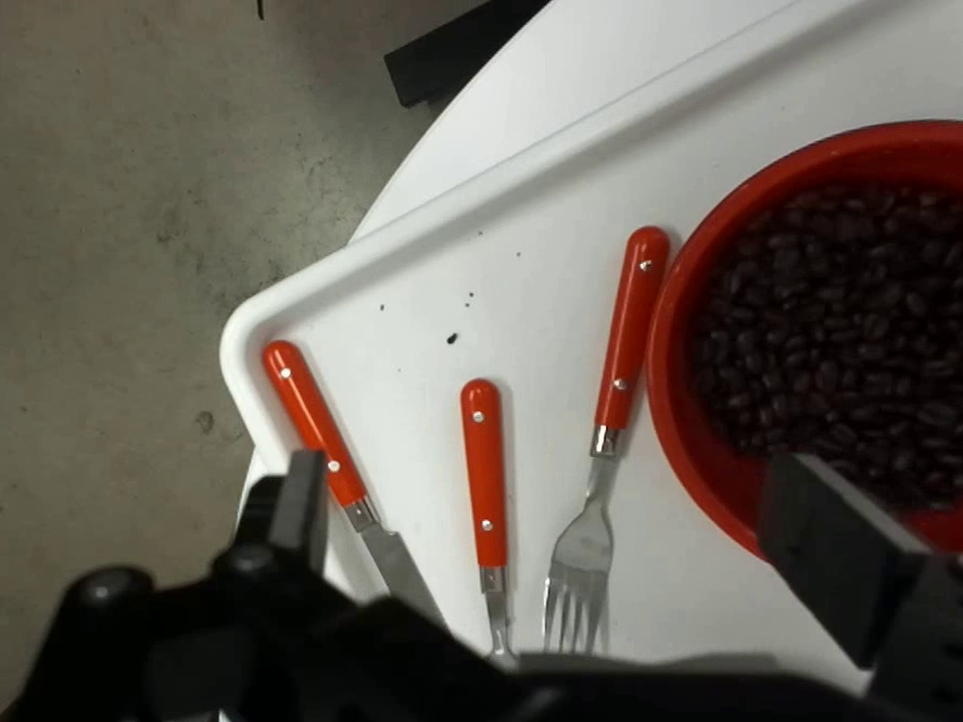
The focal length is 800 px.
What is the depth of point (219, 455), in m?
1.277
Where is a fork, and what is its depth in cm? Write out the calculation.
Location: (581, 557)
Opposite edges: (566, 650), (640, 228)
Apparent span = √((640 − 566)² + (650 − 228)²) = 428 px
Actual span ≈ 19.4 cm
Depth = focal length × actual span ÷ apparent span = 800 × 19.4 ÷ 428 = 36.3 cm
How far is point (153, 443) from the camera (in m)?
1.309
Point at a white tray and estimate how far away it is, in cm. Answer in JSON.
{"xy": [490, 269], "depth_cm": 36.0}
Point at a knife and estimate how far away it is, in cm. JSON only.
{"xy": [287, 370], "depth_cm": 37.9}
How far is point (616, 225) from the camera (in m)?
0.342
